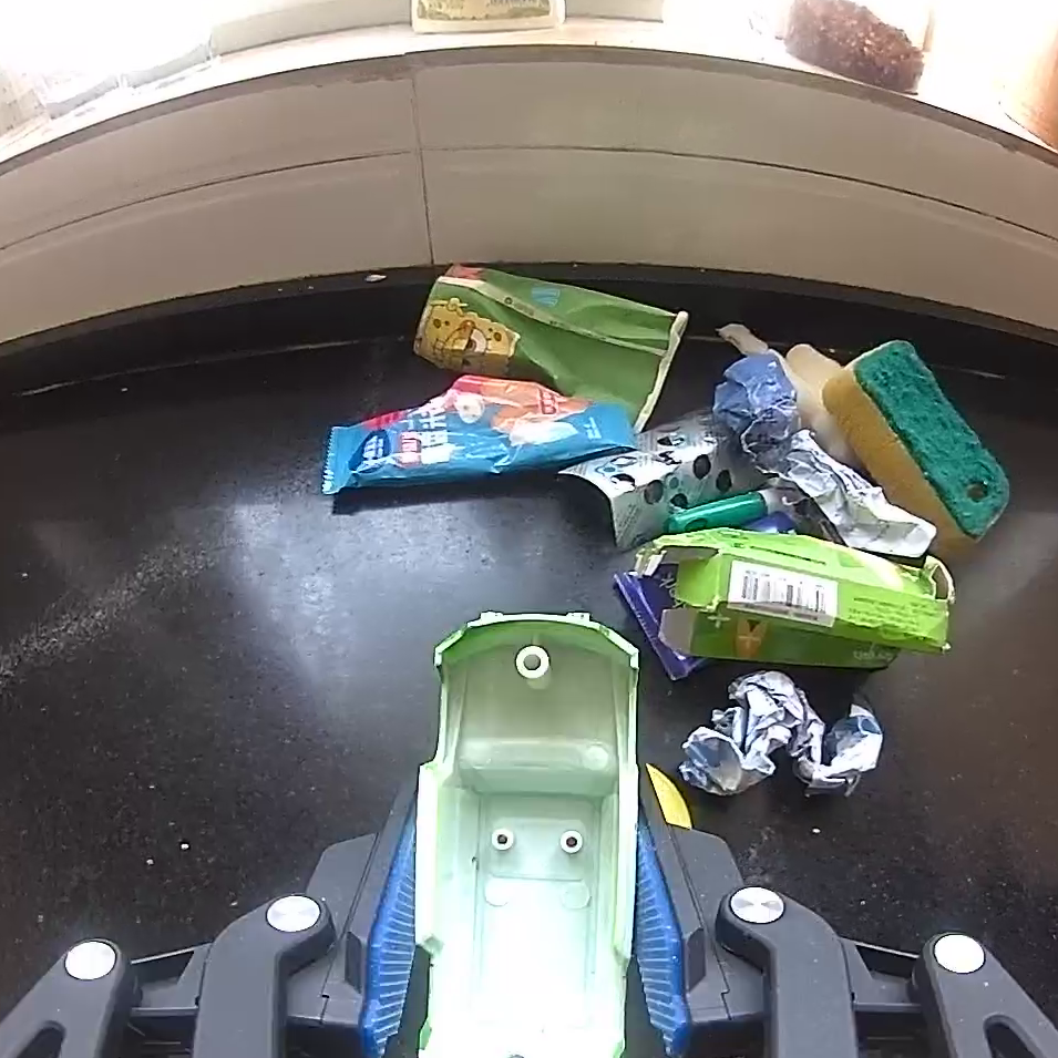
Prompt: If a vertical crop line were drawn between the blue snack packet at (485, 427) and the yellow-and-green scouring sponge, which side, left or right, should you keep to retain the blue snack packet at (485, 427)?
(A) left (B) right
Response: A

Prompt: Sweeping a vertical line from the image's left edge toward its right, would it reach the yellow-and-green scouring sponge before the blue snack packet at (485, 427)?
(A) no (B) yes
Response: A

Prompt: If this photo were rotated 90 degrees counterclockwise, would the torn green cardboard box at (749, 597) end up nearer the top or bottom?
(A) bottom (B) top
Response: B

